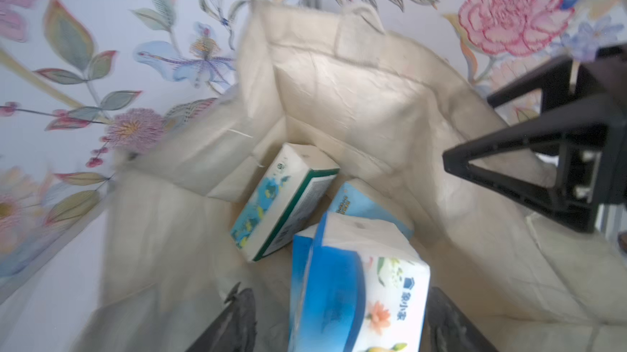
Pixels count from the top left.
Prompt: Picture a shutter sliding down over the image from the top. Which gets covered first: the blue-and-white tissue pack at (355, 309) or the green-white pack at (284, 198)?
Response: the green-white pack

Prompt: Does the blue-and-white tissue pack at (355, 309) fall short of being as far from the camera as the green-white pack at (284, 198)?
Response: yes

